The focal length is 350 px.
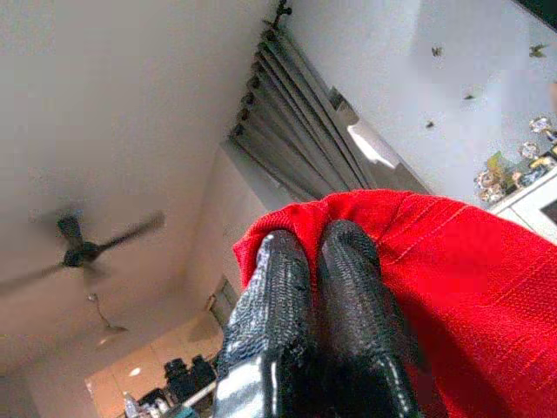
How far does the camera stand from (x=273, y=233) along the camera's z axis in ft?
0.278

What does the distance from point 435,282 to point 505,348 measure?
22 mm

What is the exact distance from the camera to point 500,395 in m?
0.072

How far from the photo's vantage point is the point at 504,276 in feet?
0.276

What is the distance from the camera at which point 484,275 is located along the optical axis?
87 mm

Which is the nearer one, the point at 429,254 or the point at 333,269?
the point at 333,269

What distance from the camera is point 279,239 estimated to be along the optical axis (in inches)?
3.20

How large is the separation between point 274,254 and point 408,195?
5.7 cm

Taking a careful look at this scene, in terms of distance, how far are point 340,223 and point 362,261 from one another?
0.015m

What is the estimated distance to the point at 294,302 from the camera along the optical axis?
2.43 inches

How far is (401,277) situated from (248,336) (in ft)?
0.177

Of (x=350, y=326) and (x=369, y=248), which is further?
(x=369, y=248)

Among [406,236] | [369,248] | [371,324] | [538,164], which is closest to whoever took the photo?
[371,324]

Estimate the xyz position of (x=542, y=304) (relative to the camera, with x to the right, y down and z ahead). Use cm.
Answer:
(6.0, 2.2, 7.7)

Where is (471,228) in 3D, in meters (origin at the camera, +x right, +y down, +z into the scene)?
(0.054, 0.006, 0.095)

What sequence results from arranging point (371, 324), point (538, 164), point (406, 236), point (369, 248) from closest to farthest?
point (371, 324) < point (369, 248) < point (406, 236) < point (538, 164)

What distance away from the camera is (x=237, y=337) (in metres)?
0.061

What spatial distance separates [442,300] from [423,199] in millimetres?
33

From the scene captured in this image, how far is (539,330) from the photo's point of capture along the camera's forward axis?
7.3 cm

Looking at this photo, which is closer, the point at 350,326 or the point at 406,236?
the point at 350,326

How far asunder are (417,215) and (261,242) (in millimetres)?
48

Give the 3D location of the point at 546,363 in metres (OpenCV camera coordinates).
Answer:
(0.053, 0.031, 0.068)

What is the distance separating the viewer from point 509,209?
1.051m
